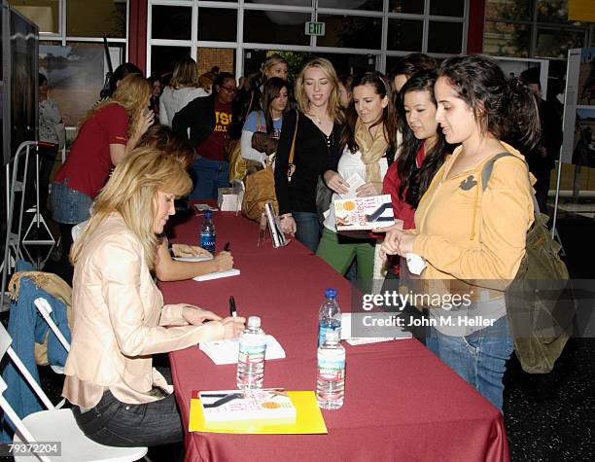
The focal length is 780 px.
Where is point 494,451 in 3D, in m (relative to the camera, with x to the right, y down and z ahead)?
(0.49, 0.55, 1.94)

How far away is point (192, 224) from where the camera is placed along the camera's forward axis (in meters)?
4.63

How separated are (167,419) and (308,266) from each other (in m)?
1.30

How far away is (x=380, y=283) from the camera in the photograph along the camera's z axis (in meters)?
3.86

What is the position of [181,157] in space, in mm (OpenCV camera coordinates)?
(-513, -326, 3432)

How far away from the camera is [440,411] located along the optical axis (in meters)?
1.96

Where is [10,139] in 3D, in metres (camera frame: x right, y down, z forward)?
(-2.00, -0.64, 5.42)

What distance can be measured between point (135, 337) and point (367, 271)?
1.96m

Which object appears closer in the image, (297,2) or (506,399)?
(506,399)

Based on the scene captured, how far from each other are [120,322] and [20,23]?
4.46 meters

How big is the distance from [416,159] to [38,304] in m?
1.67

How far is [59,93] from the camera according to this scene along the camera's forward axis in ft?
37.2

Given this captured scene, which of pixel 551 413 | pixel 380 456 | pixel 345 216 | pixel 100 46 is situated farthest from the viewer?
pixel 100 46

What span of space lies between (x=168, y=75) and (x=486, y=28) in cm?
627

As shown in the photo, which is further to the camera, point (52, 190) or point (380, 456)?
point (52, 190)

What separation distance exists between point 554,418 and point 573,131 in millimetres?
4998

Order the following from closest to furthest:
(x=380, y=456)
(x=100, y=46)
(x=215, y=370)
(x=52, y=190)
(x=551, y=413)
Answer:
1. (x=380, y=456)
2. (x=215, y=370)
3. (x=551, y=413)
4. (x=52, y=190)
5. (x=100, y=46)

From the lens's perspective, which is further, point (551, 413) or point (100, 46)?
point (100, 46)

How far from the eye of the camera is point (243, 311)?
278cm

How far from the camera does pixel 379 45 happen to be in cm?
1232

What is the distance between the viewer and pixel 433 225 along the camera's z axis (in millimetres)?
2445

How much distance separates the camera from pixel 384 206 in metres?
3.06

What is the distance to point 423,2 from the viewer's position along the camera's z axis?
12367 millimetres
